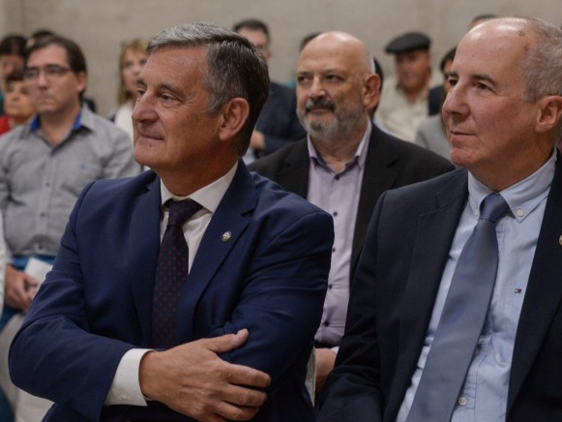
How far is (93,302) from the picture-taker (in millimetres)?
2090

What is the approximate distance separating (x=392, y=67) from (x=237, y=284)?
19.3ft

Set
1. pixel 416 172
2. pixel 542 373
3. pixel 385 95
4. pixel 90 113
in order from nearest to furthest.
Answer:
pixel 542 373 < pixel 416 172 < pixel 90 113 < pixel 385 95

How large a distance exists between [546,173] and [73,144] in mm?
2795

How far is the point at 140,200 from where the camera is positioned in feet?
7.10

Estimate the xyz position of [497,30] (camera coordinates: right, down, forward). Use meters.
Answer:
(0.45, -0.37, 2.04)

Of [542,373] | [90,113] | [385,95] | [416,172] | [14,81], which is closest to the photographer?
[542,373]

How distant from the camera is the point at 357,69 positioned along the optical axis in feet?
11.3

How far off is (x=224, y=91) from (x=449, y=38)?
18.6 feet

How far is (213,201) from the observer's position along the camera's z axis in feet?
6.97

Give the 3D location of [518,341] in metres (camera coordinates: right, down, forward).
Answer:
(0.46, 0.25, 1.92)

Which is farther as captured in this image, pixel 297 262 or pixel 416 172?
pixel 416 172

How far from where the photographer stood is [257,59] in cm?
217

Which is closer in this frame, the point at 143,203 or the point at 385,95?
the point at 143,203

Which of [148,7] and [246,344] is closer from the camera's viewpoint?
[246,344]

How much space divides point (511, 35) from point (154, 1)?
616 cm

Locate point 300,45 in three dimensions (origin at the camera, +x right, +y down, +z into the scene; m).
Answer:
(0.15, -1.28, 7.58)

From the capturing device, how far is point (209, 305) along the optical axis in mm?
2022

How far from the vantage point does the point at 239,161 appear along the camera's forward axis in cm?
221

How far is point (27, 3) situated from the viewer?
8.07 meters

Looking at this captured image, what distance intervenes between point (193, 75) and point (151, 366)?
61 centimetres

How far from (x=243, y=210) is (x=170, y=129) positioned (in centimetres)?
23

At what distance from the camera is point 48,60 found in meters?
4.44
